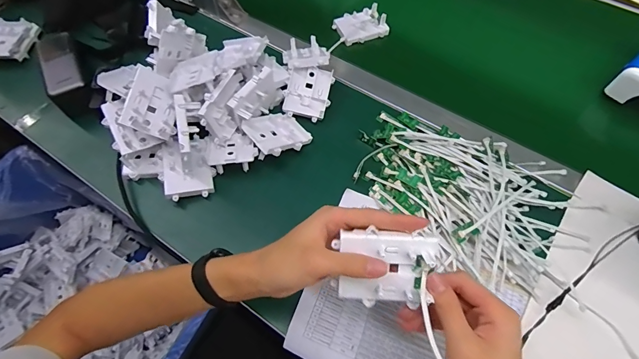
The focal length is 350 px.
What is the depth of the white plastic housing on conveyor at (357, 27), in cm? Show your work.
Opposite edges: (337, 32), (386, 14)
Actual size ≈ 9.2 cm
Apparent size = √((386 - 337)² + (32 - 14)²) = 52 px
Distance from the camera = focal length × actual size / apparent size = 350 × 9.2 / 52 = 61.9 cm
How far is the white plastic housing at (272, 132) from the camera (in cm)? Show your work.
Opposite edges: (241, 125), (312, 139)
Actual size ≈ 10.2 cm
Apparent size = √((312 - 241)² + (139 - 125)²) = 72 px
Distance from the camera = focal length × actual size / apparent size = 350 × 10.2 / 72 = 49.6 cm
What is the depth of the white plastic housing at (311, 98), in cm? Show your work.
Opposite edges: (316, 67), (303, 116)
Actual size ≈ 7.7 cm
Apparent size = √((316 - 303)² + (116 - 67)²) = 51 px
Distance from the camera = focal length × actual size / apparent size = 350 × 7.7 / 51 = 52.8 cm
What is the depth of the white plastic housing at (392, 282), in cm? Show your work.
Opposite edges: (331, 245), (440, 246)
Actual size ≈ 9.3 cm
Apparent size = √((440 - 331)² + (246 - 245)²) = 109 px
Distance from the camera = focal length × actual size / apparent size = 350 × 9.3 / 109 = 29.9 cm
